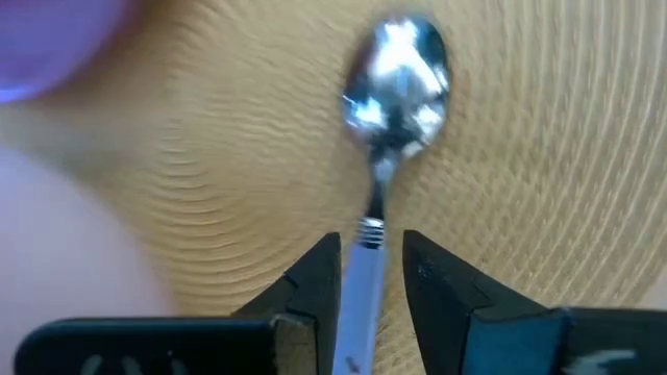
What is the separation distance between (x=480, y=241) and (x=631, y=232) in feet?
0.148

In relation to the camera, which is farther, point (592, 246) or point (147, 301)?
point (147, 301)

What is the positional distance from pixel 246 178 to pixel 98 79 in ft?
0.259

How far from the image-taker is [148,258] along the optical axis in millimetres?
159

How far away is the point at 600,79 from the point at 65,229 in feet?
0.767

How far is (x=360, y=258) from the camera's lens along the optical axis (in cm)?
12.2

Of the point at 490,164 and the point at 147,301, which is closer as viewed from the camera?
the point at 490,164

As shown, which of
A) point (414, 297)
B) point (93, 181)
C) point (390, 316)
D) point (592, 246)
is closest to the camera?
point (414, 297)

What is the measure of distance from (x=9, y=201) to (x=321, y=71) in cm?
18.0

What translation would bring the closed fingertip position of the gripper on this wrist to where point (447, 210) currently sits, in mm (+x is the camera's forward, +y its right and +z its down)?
(11, 27, -10)

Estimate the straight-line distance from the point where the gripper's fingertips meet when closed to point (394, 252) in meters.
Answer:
0.022

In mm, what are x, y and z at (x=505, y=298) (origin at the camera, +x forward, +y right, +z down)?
(63, 31, 21)

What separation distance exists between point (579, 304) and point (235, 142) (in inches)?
5.49

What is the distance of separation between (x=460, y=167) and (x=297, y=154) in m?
0.059

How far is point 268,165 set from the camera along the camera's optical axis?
5.24 inches

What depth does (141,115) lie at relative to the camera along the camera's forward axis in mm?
142

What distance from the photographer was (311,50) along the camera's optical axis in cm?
11.9

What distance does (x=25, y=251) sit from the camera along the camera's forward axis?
0.179m

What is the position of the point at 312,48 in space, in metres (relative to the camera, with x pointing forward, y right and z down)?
(0.119, -0.010, -0.049)

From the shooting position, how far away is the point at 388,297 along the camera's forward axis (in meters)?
0.133

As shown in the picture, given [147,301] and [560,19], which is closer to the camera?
[560,19]

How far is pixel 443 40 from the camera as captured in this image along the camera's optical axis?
0.352ft

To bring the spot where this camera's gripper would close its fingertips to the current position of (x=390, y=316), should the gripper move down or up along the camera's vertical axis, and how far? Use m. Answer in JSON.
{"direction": "down", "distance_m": 0.033}

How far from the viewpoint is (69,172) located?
0.159 meters

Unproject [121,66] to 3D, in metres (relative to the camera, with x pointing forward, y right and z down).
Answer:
(0.139, -0.092, -0.051)

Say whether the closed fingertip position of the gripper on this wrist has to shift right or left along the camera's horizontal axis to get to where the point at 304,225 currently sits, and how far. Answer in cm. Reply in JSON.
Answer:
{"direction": "left", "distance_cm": 2.5}

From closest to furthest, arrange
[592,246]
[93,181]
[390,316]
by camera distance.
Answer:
1. [592,246]
2. [390,316]
3. [93,181]
